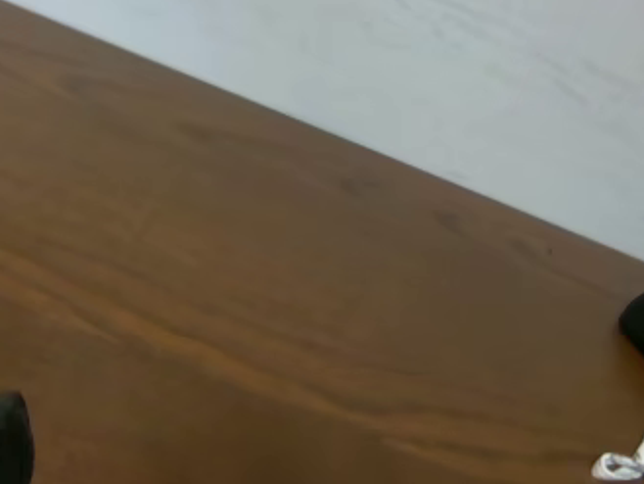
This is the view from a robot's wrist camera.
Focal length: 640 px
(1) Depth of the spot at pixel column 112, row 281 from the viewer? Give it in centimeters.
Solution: Approx. 35 cm
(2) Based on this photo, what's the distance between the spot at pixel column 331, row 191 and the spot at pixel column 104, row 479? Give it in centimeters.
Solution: Approx. 31 cm
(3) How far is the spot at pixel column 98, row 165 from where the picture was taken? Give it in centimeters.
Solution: Approx. 44 cm
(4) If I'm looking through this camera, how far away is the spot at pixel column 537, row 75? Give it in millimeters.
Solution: Approx. 561 mm
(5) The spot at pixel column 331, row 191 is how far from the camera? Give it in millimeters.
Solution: Approx. 523 mm
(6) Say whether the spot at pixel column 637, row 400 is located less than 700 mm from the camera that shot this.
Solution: Yep
